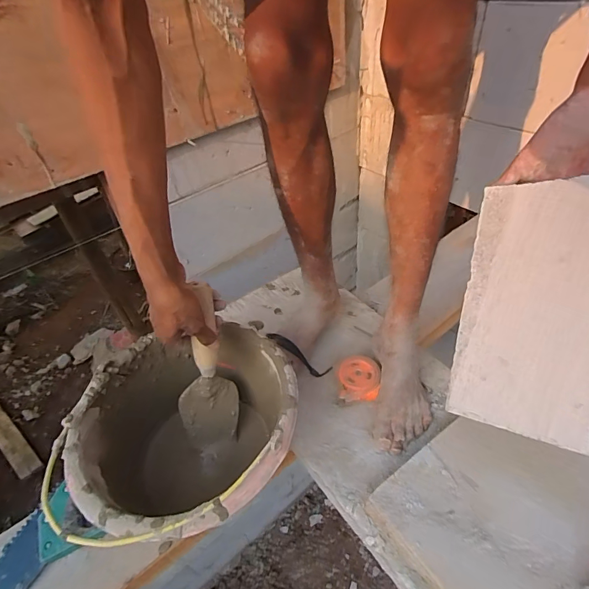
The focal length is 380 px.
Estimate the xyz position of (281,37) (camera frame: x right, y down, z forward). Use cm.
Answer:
(-1.3, -25.6, 37.6)

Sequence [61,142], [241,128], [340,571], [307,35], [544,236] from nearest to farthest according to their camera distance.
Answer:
[544,236]
[307,35]
[61,142]
[241,128]
[340,571]

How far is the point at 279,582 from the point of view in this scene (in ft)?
6.68

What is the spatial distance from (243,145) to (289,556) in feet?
7.22

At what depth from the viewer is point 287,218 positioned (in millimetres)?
588

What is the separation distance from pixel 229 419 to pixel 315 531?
6.427 ft

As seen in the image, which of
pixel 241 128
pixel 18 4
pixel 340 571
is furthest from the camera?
pixel 340 571

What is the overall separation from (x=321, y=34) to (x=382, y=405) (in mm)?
510

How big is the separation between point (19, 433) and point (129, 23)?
2.75 m

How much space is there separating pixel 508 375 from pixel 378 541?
1.125ft

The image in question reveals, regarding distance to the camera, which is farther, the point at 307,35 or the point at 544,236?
the point at 307,35

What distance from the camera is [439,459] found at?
522 mm

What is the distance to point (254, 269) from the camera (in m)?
1.03

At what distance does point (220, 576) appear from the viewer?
207.9cm

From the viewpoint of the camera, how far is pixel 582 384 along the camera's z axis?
251 millimetres

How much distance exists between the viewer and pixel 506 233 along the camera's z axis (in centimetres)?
31.7

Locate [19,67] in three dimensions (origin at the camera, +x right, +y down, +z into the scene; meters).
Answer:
(-0.386, -0.319, 0.529)

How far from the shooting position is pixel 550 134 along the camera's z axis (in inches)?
13.09

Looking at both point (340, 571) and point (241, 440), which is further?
point (340, 571)

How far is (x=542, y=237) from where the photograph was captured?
0.972 feet

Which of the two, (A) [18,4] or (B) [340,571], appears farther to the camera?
(B) [340,571]

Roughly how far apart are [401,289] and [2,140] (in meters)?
0.64

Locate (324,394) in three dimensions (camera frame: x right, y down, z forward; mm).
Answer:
(53, 175, 662)
